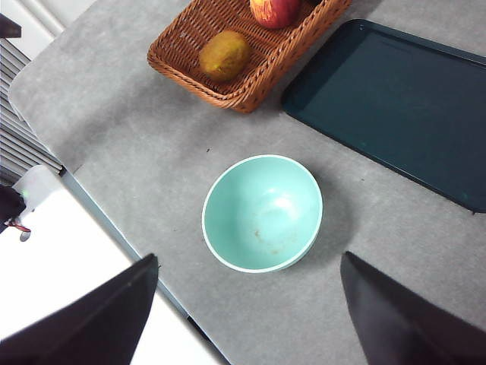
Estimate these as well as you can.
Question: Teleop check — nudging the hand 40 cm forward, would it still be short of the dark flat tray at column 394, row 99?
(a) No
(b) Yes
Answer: (a) No

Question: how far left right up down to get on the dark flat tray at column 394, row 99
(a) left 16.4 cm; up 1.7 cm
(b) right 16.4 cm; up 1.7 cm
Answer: (b) right 16.4 cm; up 1.7 cm

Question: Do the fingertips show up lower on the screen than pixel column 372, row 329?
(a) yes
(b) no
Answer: (b) no

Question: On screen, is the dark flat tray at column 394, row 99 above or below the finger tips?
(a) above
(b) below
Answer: (a) above

